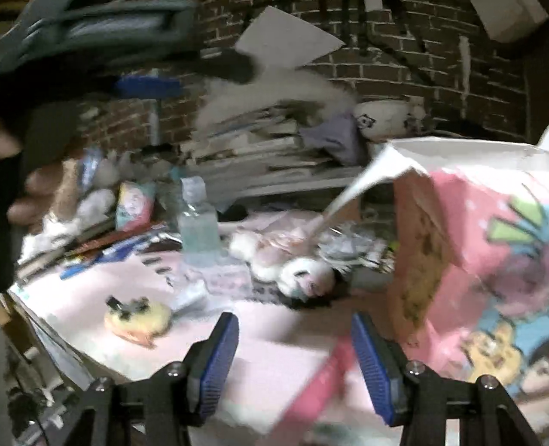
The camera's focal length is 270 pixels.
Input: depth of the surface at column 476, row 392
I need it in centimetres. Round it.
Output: About 5 centimeters.
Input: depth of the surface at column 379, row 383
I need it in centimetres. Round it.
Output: About 7 centimeters.
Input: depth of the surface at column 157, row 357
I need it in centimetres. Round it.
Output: About 16 centimeters.
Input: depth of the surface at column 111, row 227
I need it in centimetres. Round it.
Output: About 44 centimeters.
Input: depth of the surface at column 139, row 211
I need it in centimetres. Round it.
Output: About 43 centimeters.
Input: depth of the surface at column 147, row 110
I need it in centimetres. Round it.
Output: About 86 centimeters.
